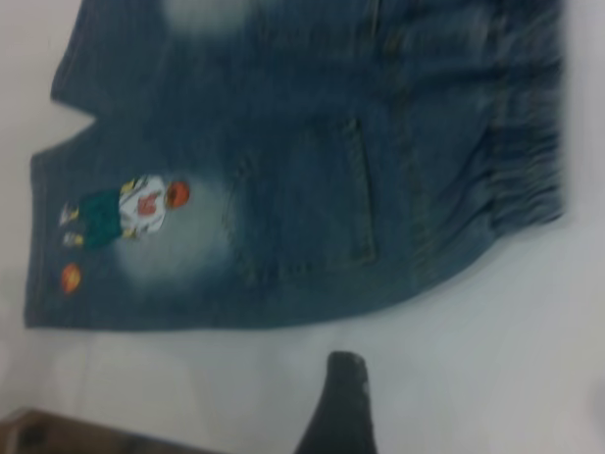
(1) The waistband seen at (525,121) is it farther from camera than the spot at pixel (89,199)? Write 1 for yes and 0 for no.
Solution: 0
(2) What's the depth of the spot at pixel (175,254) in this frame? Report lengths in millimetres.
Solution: 517mm.
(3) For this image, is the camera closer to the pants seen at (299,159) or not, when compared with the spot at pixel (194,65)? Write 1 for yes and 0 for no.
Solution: 1
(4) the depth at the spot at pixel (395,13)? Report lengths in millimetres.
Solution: 436mm.
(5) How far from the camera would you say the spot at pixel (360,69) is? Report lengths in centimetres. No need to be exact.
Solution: 44cm.
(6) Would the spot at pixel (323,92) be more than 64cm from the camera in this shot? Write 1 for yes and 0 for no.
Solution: 0
